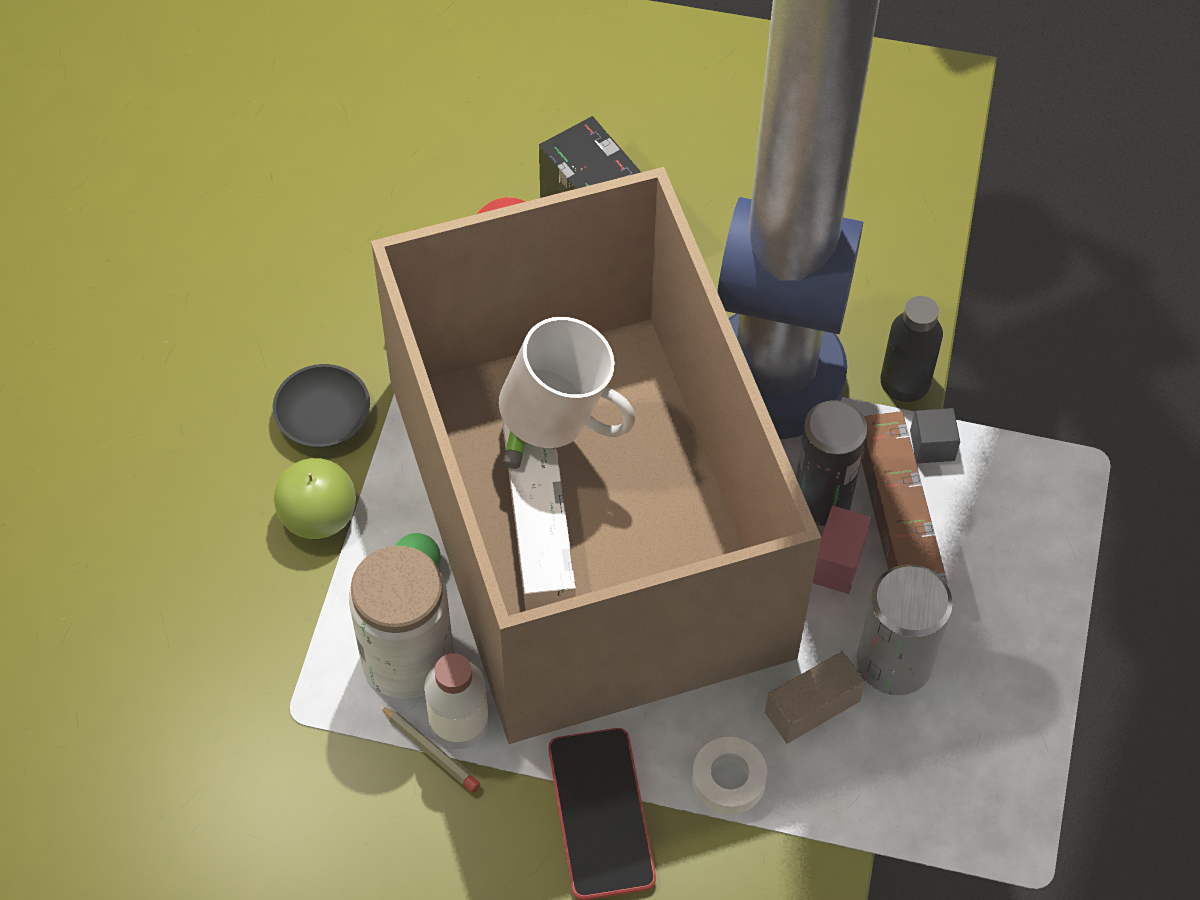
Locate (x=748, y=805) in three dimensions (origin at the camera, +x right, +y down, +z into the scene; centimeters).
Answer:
(12.3, 29.3, 182.9)

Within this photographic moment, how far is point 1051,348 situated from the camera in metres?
2.877

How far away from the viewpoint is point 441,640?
1.827m

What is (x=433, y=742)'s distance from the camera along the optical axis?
1.868m

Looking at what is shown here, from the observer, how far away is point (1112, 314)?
9.531 feet

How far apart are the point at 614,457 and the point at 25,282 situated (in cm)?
59.2

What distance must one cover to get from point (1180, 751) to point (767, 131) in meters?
1.197

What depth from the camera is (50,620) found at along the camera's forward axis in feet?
6.317

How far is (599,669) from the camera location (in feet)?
5.898

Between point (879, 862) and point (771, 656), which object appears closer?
point (771, 656)

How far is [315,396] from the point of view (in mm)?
2040

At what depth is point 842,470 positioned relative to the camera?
1.890m

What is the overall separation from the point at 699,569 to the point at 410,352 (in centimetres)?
30.4

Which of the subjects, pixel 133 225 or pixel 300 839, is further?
pixel 133 225

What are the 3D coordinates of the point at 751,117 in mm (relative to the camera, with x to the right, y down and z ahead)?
(151, -332, 2216)

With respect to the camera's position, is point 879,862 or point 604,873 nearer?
point 604,873

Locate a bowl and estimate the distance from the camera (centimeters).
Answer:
(321, 405), 203.5 centimeters

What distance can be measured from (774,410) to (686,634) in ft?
0.946
